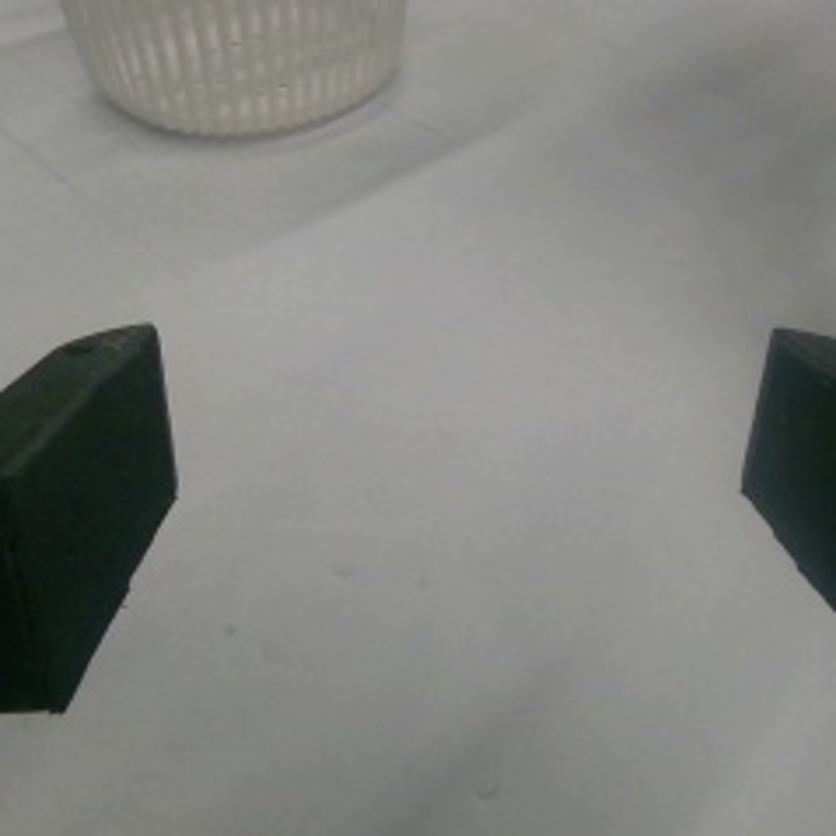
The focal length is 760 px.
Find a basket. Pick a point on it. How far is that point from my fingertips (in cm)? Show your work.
Where the fingertips would meet: pixel (457, 387), depth ≈ 10.8 cm
Basket: pixel (225, 68), depth ≈ 25.8 cm
Ahead = object depth - fingertip depth = 25.8 - 10.8 = 15.0 cm
Right of the fingertips ≈ -7.2 cm
Down from the fingertips ≈ -11.6 cm
Total distance = √(ahead² + right² + down²) = √(15.0² + (-7.2)² + (-11.6)²) = 20.3 cm
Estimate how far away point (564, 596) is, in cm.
17.3
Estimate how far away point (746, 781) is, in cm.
15.0
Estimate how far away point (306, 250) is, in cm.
24.5
